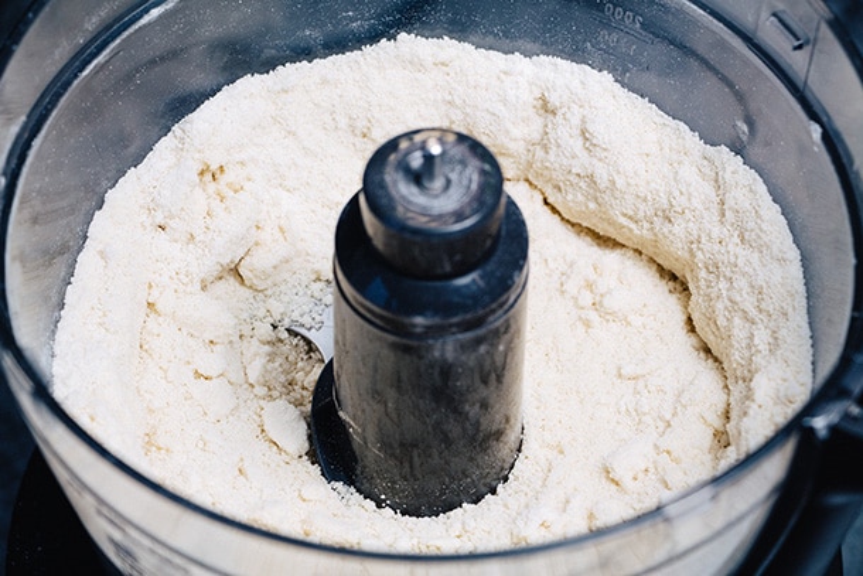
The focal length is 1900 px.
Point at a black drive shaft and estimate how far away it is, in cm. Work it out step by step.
Position in the image: (425, 329)
Endpoints: (410, 513), (442, 130)
Apparent span = √((442 - 410)² + (513 - 130)²) = 384 px
Physical span ≈ 8.5 cm
Distance from the camera = focal length × physical span / apparent span = 1900 × 8.5 / 384 = 42.1 cm
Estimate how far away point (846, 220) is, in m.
0.455
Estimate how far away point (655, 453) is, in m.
0.461
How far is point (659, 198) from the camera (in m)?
0.495
